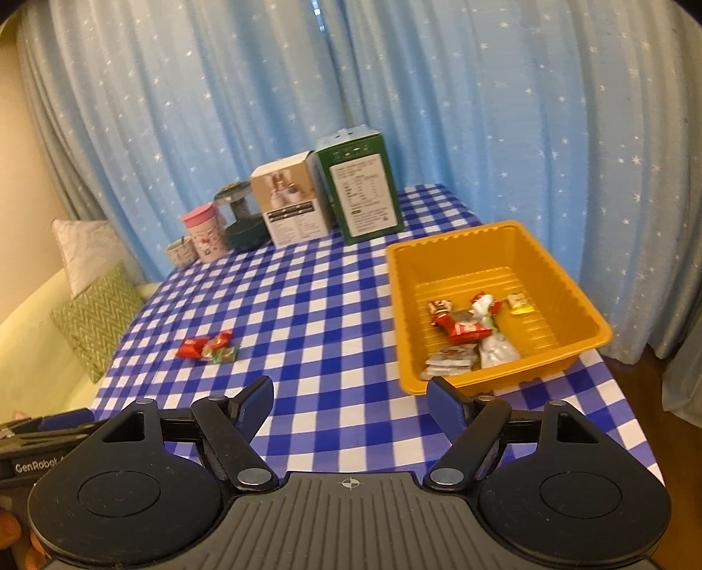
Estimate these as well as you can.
Could you estimate how far the orange tray seen at x=566, y=281 is from the camera? Tell me briefly.
The depth is 31.2 centimetres.
Could you estimate how far point x=436, y=165 is from the camera? Tell me briefly.
The depth is 84.9 centimetres.
Could you estimate how far point x=352, y=98 is from the camera? Tell me briefly.
The depth is 76.4 centimetres.
Could you estimate how far point x=390, y=515 is from the camera? Tell me briefly.
The depth is 4.7 centimetres.
